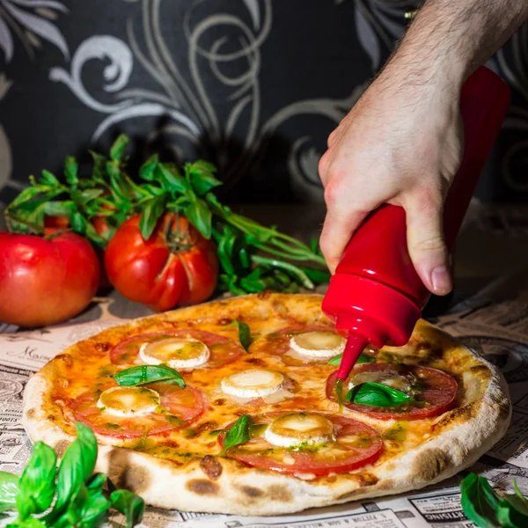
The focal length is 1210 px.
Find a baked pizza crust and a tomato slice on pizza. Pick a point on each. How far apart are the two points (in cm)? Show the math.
Baked pizza crust: at (280, 487), depth ~ 64.8 cm
Tomato slice on pizza: at (307, 443), depth ~ 68.5 cm
Difference in the image plane ~ 2.4 cm
Depth difference = 68.5 - 64.8 = 3.7 cm
Straight-line distance = sqrt(difference in the image plane**2 + depth difference**2) = sqrt(2.4**2 + 3.7**2) = 4.4 cm
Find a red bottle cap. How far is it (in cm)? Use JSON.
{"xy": [370, 310], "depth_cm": 67.7}
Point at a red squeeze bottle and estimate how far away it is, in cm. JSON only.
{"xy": [383, 246], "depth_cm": 68.7}
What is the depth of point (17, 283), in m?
0.929
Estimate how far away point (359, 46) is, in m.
1.335
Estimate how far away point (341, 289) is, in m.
0.690
